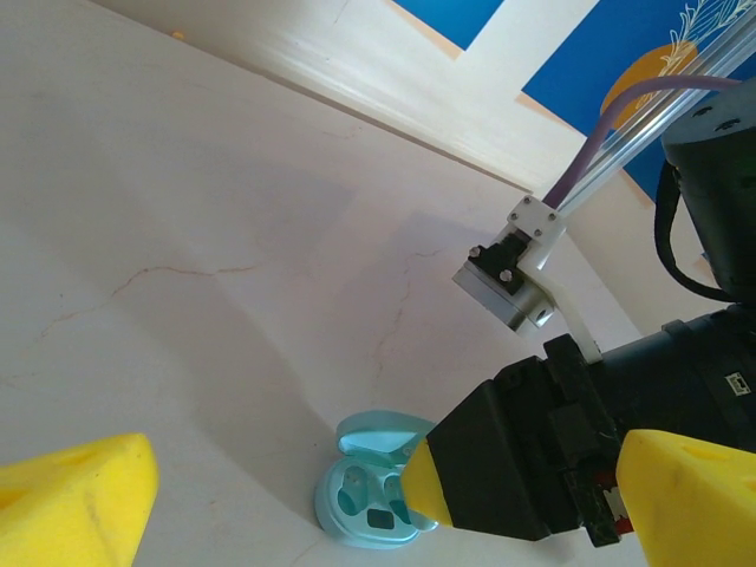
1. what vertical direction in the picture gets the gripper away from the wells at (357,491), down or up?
up
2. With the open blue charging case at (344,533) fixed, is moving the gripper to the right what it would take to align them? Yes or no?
no
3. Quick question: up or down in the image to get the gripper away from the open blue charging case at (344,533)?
up
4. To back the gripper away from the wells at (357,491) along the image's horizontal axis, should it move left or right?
right
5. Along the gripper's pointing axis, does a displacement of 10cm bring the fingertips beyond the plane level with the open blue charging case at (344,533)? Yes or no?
yes
